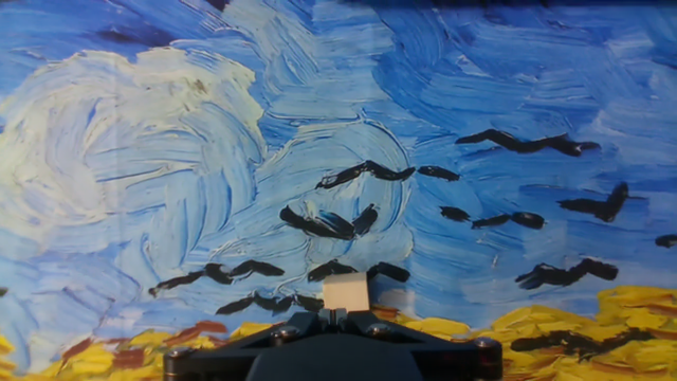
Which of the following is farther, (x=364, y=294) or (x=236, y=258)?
(x=236, y=258)

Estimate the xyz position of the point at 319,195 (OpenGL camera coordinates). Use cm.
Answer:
(-1.6, -0.7, -34.7)

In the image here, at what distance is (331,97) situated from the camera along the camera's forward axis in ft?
1.13

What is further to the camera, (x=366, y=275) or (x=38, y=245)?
(x=38, y=245)

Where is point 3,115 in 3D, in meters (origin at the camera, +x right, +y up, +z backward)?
(-0.253, 0.053, -0.358)

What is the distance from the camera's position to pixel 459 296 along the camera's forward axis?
1.126ft

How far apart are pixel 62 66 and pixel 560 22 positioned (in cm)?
36.0

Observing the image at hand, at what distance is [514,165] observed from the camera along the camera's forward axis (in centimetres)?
33.9

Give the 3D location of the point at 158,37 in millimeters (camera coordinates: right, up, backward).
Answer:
(-134, 109, -351)

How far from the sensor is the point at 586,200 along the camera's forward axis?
13.28 inches

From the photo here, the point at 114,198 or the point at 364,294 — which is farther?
the point at 114,198

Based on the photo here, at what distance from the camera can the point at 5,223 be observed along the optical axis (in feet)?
1.18

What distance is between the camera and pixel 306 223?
1.143 feet

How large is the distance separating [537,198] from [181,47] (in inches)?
10.98

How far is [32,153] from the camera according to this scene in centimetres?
35.8

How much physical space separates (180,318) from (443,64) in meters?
0.27

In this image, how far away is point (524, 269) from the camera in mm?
341

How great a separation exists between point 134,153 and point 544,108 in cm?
29.7

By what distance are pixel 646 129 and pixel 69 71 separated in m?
0.42

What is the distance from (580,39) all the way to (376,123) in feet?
0.50

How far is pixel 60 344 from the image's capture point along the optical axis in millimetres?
360
